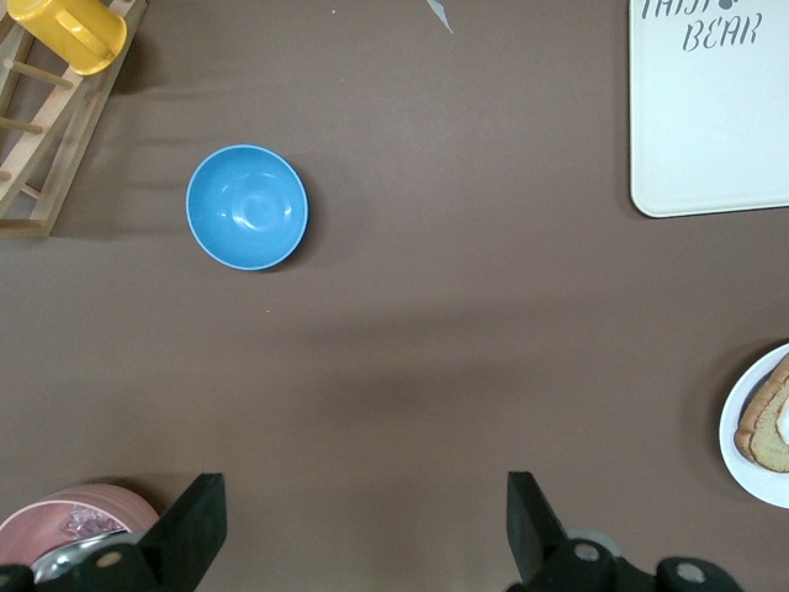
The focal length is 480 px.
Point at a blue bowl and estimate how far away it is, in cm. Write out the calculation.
Location: (244, 194)
Edges: (202, 162), (291, 252)
Size in the image = √((291 - 202)² + (252 - 162)²) = 127 px
Real size ≈ 13.6 cm
Distance from the camera = focal length × real size / size in the image = 480 × 13.6 / 127 = 51.4 cm
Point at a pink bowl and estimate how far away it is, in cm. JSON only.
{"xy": [28, 530], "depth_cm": 59.8}
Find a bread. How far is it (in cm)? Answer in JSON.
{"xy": [760, 443], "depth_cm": 56.5}
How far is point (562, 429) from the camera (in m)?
0.606
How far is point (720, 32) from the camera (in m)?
0.517
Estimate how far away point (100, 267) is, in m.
0.589
